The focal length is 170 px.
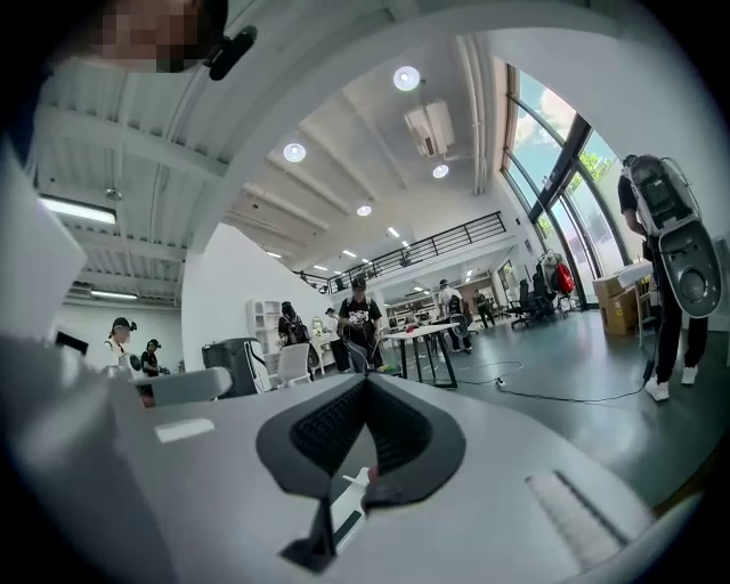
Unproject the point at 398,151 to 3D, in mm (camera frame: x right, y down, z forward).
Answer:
(919, -4194, 4355)

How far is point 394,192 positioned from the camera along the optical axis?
629.6cm

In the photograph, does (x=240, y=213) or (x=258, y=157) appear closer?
(x=258, y=157)

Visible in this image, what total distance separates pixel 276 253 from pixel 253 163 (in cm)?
785.0

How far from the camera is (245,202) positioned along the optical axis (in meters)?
4.858

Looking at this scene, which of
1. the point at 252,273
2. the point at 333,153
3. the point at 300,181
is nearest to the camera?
the point at 252,273

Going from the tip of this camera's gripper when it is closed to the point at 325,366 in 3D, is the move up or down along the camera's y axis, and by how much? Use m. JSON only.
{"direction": "down", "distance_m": 2.105}

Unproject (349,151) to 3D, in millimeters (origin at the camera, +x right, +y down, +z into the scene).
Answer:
(-562, -4122, 4304)

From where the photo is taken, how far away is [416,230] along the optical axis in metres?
6.268

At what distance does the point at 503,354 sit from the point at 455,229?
4558 mm

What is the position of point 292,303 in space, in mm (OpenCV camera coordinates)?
(-1938, 387, 4164)

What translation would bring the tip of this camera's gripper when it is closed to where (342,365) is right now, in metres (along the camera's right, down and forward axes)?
(-0.566, 1.666, 3.520)

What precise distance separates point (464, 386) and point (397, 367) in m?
0.832

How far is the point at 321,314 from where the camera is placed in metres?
5.080

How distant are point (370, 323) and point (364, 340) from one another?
0.231 metres

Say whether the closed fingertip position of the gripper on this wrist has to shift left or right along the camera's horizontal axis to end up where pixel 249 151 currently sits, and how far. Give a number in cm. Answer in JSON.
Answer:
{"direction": "left", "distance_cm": 90.9}

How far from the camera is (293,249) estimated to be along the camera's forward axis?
847.6cm

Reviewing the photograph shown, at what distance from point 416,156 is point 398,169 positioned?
74.4 cm

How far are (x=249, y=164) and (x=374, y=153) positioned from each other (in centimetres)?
482.1

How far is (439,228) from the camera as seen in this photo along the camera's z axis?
18.927 feet

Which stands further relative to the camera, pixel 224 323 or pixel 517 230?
pixel 517 230

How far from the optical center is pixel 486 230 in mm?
4843

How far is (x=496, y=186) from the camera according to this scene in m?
3.929

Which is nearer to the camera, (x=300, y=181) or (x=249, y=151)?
(x=249, y=151)

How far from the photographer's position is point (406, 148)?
427.6cm

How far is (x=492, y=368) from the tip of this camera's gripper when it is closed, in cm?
253.6

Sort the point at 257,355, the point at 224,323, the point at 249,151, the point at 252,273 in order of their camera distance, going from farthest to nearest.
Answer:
the point at 252,273 → the point at 224,323 → the point at 257,355 → the point at 249,151
